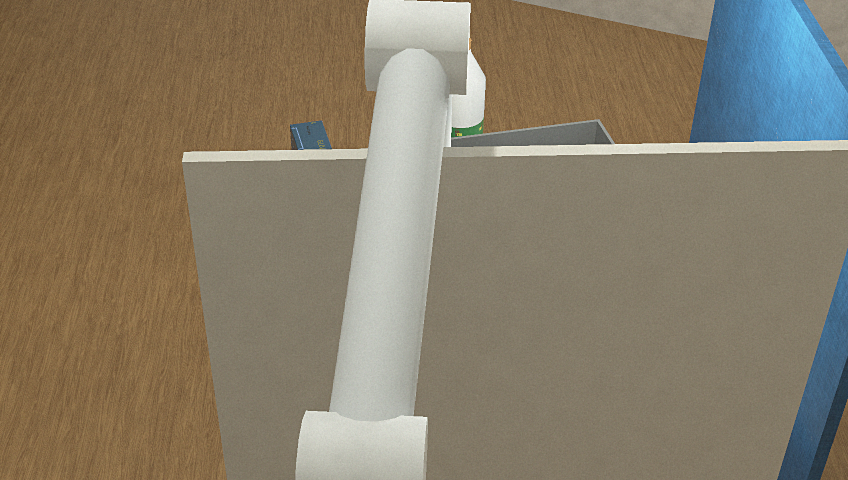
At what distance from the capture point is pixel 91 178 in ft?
12.61

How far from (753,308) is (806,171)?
214 mm

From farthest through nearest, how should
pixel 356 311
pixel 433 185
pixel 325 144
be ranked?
pixel 325 144, pixel 433 185, pixel 356 311

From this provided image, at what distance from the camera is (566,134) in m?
2.14

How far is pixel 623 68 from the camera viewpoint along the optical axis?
4.43 m

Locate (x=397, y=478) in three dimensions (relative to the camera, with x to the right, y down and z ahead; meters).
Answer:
(-0.023, 0.205, 1.019)

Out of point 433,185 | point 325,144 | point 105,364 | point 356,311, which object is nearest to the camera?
point 356,311

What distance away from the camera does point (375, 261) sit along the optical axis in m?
1.13

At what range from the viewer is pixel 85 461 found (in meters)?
2.92

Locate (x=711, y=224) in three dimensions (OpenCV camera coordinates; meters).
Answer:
(0.344, -0.019, 1.415)

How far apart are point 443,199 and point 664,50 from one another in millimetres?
3358

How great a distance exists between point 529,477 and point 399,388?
2.199 ft

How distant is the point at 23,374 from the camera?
123.96 inches

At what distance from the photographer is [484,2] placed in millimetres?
4823

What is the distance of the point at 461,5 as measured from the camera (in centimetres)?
128.1

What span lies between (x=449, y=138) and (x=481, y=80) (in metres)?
0.74

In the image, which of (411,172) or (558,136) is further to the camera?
(558,136)

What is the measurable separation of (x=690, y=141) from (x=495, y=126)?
1.83m

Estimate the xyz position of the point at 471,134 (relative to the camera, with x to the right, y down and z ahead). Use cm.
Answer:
(8.7, -19.2, 215.8)

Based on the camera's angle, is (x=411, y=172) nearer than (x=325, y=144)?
Yes

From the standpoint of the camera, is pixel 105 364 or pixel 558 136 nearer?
pixel 558 136

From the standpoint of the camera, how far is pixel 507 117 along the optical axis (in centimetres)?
415.5

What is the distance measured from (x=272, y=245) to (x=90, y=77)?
124.62 inches
